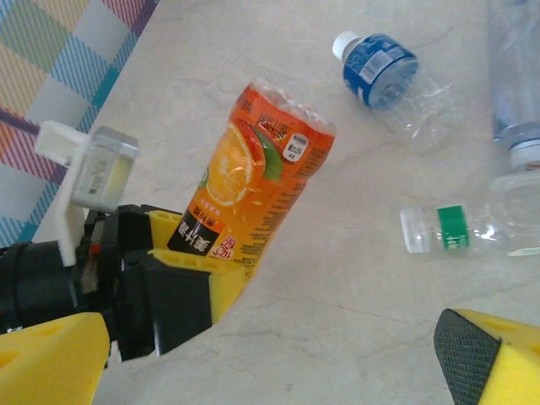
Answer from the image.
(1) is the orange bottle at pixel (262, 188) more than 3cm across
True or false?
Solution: True.
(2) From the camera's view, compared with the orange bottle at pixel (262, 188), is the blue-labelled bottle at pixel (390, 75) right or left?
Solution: Right.
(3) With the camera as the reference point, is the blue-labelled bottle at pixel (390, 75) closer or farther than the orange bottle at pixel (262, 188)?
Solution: Farther.
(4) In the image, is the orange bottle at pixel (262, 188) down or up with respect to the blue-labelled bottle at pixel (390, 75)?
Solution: Down.
